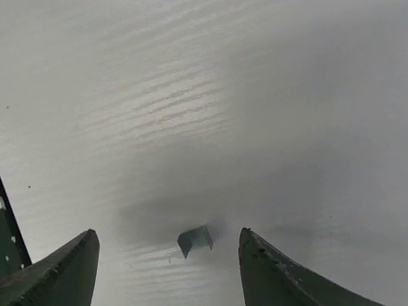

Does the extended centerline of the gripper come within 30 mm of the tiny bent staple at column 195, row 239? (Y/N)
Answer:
Y
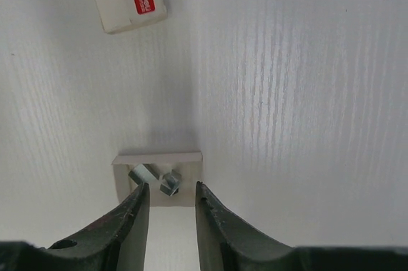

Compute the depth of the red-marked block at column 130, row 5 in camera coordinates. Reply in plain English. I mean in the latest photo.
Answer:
The red-marked block at column 130, row 5 sits about 128 mm away.
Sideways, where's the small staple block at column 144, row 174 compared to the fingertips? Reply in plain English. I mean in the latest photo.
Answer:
For the small staple block at column 144, row 174: 17 mm to the left.
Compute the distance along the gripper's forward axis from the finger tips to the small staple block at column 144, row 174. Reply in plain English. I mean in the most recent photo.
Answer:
19 mm or so.
